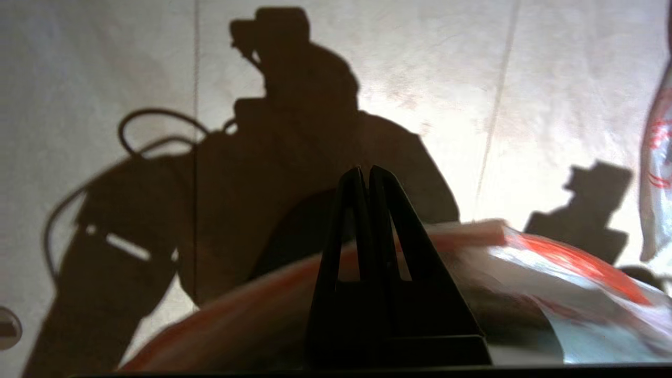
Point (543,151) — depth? Around 37.4 centimetres.
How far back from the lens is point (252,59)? Point (252,59) sits about 33.9 centimetres away.
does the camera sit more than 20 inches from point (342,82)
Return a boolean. false
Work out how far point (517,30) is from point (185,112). It comes to 34.9 centimetres.
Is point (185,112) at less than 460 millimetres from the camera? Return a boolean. true
